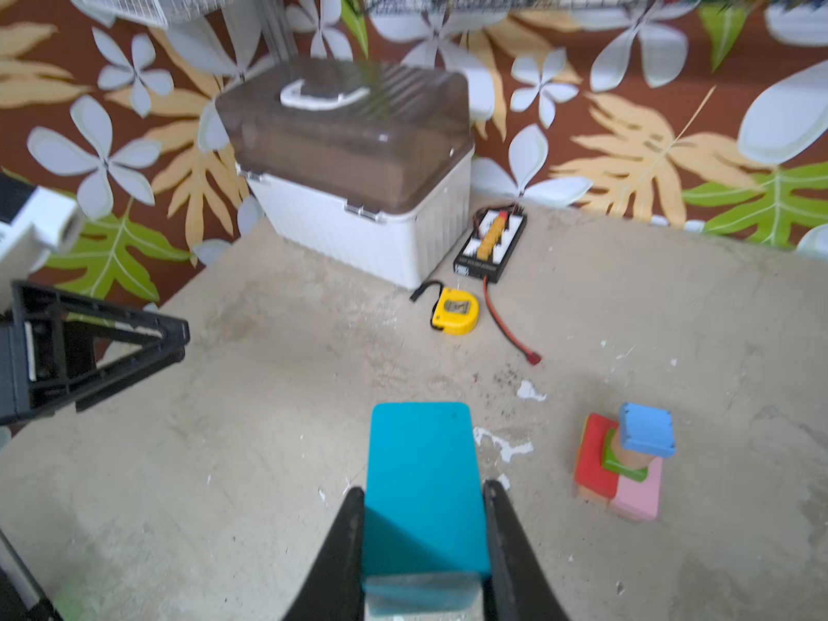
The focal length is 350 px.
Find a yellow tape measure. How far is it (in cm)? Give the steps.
Location: (456, 309)
Edges: (436, 329), (452, 289)
Size in the image = √((452 − 436)² + (329 − 289)²) = 43 px
Real size ≈ 5.8 cm
Depth = focal length × real size / size in the image = 350 × 5.8 / 43 = 47.2 cm
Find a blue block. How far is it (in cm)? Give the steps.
Location: (646, 423)
Edges: (643, 453), (652, 408)
Size in the image = √((652 − 643)² + (453 − 408)²) = 46 px
Real size ≈ 3.2 cm
Depth = focal length × real size / size in the image = 350 × 3.2 / 46 = 24.3 cm
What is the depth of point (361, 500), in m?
0.089
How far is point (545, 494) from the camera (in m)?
0.326
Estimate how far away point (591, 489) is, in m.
0.288
